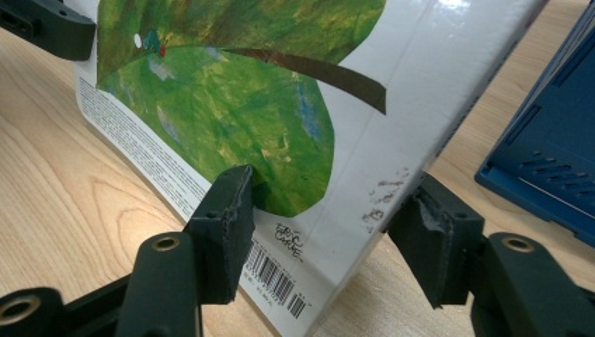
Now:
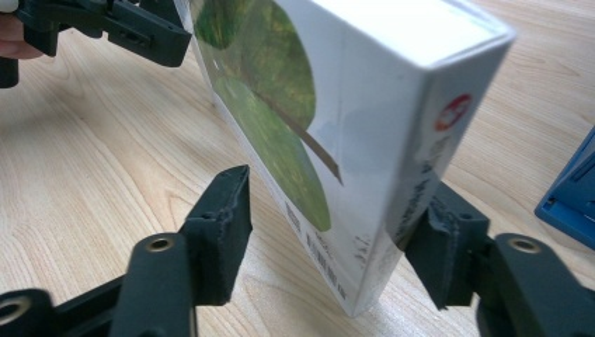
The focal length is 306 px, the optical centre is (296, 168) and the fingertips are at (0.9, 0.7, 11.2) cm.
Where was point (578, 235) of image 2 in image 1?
[513, 197]
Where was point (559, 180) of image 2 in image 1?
[496, 145]
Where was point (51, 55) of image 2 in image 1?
out of view
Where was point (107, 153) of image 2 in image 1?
[19, 139]
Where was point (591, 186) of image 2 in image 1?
[522, 147]
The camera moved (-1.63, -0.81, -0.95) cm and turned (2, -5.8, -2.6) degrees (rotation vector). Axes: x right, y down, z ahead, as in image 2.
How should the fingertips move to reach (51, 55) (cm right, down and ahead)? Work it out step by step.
In image 1: out of view, so can't triangulate
Depth by eye ≈ 17.3 cm
Right of the camera ≈ -14.0 cm
Down from the camera ≈ -6.5 cm
Offset = (right, down, depth) - fingertips = (-14.0, -6.5, 17.3) - (0.9, 0.7, 11.2) = (-14.9, -7.2, 6.1) cm
Is that point where the fingertips would close? no
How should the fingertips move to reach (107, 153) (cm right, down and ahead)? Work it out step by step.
In image 1: (19, 139)
Lens distortion: small
Without the rotation = (19, 139) rotated by (-2, 5.8, 2.6) degrees = (73, 141)
Disparity in x = 73 - 107 = -34 px
Pixels from centre = 73 - 296 = -223 px
Depth = (focal length · move right - pixels from centre · move ahead) / disparity = (306 · (-1.63) - (-223) · (-0.95)) / (-34) = (-498.78 - 211.85) / (-34) = -710.63 / (-34) = 20.9 cm
Right of the camera ≈ -13.1 cm
Down from the camera ≈ -1.0 cm
Offset = (right, down, depth) - fingertips = (-13.1, -1.0, 20.9) - (0.9, 0.7, 11.2) = (-14.0, -1.7, 9.7) cm
Is that point where the fingertips would close? no
